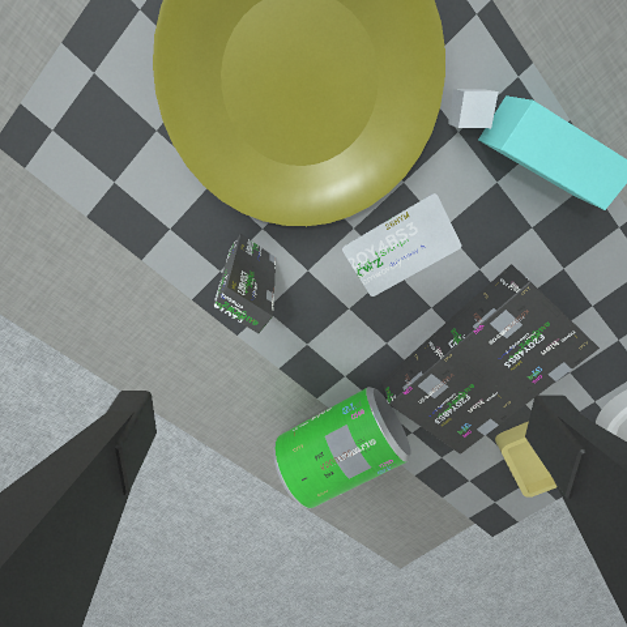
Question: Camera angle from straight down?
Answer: Around 29 deg

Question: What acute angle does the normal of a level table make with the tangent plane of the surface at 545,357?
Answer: Around 90 deg

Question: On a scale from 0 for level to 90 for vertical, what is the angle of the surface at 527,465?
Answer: Around 0 deg

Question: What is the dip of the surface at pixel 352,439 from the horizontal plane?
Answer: Around 45 deg

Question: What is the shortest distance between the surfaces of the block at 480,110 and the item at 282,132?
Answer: Around 1.4 cm

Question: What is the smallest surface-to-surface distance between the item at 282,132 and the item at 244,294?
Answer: Around 2.2 cm

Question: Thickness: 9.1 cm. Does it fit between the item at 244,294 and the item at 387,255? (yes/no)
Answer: No

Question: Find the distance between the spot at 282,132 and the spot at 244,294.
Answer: Around 12.7 cm

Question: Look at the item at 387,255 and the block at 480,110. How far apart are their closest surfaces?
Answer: Around 5.1 cm

